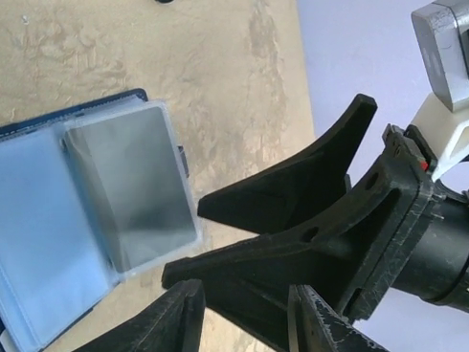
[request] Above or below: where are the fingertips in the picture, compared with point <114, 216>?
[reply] Below.
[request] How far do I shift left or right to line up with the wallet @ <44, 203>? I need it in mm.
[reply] left 98
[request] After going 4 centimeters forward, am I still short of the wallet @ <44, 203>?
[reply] Yes.
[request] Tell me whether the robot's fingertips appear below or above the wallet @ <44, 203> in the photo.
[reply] Below.
